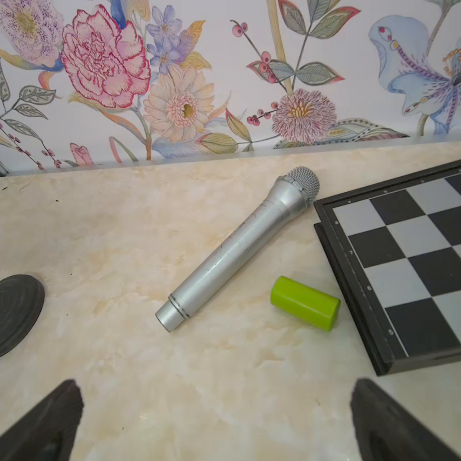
Prompt: What's the grasp width for the green cylinder located at <305, 302>, in metres? Roughly is fine.
Response: About 0.03 m

